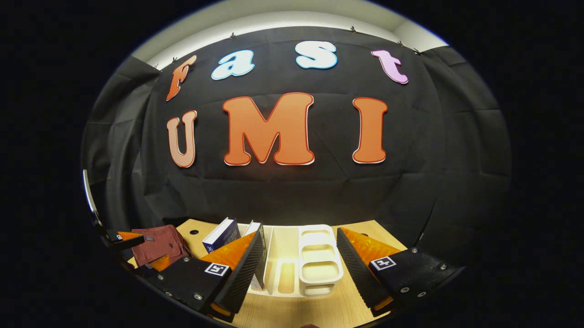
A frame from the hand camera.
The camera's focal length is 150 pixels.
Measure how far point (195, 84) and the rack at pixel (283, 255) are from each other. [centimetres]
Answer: 93.9
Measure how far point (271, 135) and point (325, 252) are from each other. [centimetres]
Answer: 45.0
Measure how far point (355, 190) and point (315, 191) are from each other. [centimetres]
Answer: 16.9
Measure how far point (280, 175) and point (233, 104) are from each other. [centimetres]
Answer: 37.5
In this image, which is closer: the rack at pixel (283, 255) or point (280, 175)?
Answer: rack at pixel (283, 255)
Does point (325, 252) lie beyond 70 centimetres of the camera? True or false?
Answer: False
